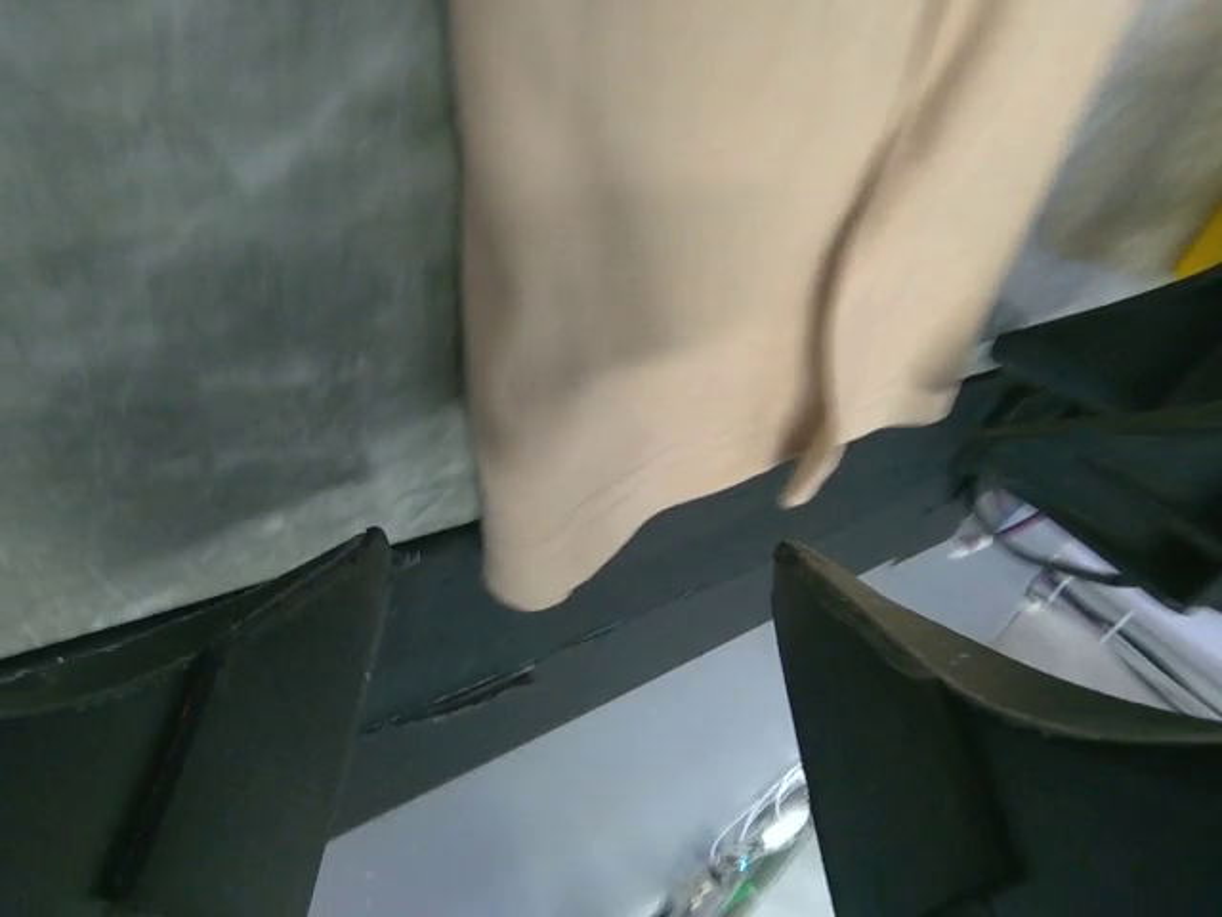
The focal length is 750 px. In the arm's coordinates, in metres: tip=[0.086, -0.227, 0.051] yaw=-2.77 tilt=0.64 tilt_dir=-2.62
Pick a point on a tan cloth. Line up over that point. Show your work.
Tan cloth: pixel (745, 214)
Spot straight below the gripper: (499, 461)
Error right in the picture ~ 0.079 m
Error up in the picture ~ 0.032 m
Picture right, in the arm's axes = (cos(yaw), sin(yaw)) = (cos(-2.77), sin(-2.77)) = (-0.932, -0.363)
Picture up, in the arm's axes = (-sin(yaw), cos(yaw)) = (0.363, -0.932)
Move = error right * picture right + error up * picture up = 0.079 * (-0.932, -0.363) + 0.032 * (0.363, -0.932) = (-0.062, -0.059) m
Target = tip + move = (0.086, -0.227) + (-0.062, -0.059) = (0.024, -0.286) m
Length of the move = sqrt((-0.062)**2 + (-0.059)**2) = 0.086 m
Lined up to begin with (within 0.02 m)? 0.086 >= 0.02, so no
